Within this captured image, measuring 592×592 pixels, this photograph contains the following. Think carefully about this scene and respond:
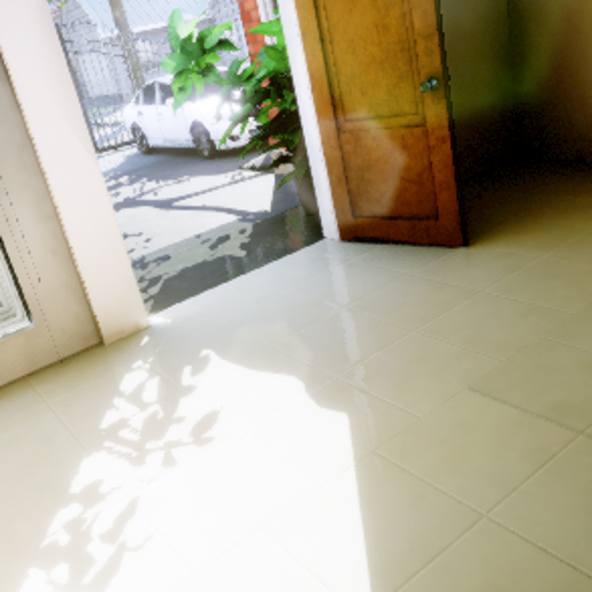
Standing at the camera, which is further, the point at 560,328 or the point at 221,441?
the point at 560,328

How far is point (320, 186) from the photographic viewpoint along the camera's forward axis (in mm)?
4532

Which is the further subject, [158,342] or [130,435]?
[158,342]

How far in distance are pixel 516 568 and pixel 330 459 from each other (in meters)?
0.77

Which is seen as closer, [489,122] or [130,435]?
[130,435]

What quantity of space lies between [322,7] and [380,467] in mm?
2864

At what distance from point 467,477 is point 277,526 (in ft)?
2.07

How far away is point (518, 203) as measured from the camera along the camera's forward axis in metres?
4.53

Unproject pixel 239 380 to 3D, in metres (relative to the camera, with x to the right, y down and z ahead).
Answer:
(-0.26, 0.39, 3.01)

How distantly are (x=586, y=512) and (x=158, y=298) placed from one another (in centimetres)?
302

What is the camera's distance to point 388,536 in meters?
1.95

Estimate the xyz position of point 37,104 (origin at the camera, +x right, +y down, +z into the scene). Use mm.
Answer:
(-1308, -973, 3260)

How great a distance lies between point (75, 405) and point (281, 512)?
4.68ft

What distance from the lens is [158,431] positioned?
2756 mm

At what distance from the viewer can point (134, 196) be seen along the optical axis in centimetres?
950

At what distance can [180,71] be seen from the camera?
5.13 metres

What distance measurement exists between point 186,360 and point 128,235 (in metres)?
4.47

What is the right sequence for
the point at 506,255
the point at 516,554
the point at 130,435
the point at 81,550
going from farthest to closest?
the point at 506,255 > the point at 130,435 > the point at 81,550 > the point at 516,554

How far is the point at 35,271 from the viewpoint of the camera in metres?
3.46

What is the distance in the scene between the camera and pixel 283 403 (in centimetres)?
275

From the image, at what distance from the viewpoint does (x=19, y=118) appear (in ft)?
10.7

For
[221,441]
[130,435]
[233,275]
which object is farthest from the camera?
[233,275]

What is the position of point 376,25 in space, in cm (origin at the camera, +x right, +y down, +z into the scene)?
(47, -158, 372)
